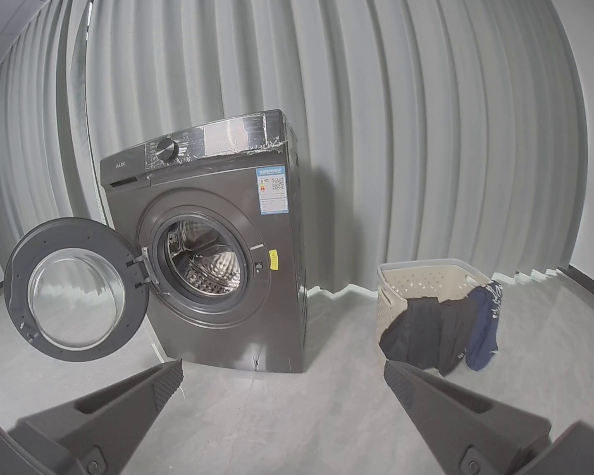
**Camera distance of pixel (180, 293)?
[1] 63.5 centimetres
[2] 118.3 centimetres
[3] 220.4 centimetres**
1

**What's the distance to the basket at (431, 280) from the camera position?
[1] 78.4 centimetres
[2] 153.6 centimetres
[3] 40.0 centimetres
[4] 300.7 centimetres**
1

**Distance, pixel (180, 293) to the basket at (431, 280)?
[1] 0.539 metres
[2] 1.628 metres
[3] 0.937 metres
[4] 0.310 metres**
3

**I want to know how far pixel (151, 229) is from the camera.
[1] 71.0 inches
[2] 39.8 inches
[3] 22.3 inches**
3

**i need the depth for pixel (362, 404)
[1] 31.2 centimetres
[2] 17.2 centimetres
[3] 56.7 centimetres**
3

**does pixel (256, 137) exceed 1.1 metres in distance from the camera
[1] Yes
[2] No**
2

